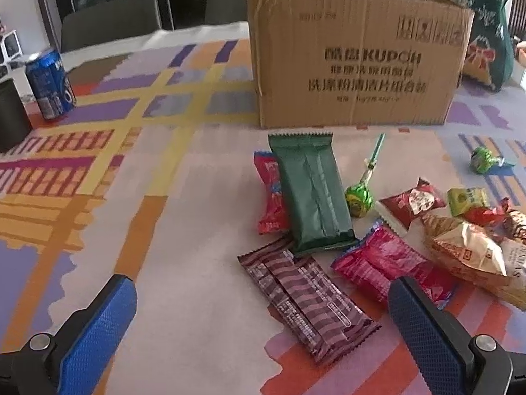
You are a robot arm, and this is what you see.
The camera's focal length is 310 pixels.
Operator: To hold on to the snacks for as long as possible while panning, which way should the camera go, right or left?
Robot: Right
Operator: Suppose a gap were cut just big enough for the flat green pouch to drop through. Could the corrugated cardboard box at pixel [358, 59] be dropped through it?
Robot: No
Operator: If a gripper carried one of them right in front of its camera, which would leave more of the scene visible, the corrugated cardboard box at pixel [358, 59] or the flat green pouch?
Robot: The flat green pouch
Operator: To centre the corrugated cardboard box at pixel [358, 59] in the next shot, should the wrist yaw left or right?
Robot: Right
